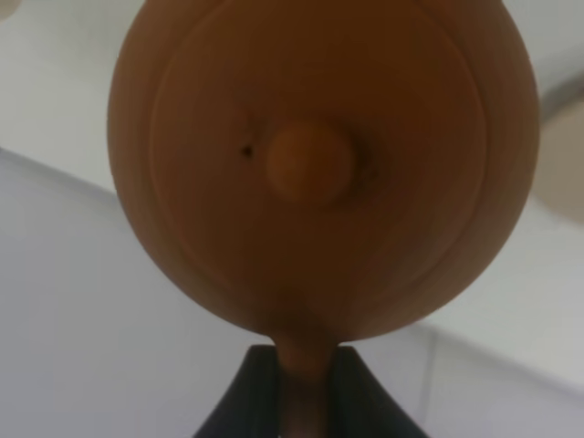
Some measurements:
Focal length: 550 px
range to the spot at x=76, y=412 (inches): 14.6
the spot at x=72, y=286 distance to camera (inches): 14.9
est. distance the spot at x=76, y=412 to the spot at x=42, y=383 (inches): 1.2
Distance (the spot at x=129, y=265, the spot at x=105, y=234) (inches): 1.1
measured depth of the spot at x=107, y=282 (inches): 15.0
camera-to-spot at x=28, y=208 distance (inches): 14.5
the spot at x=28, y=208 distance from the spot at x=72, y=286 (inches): 2.3
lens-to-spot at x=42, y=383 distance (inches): 14.6
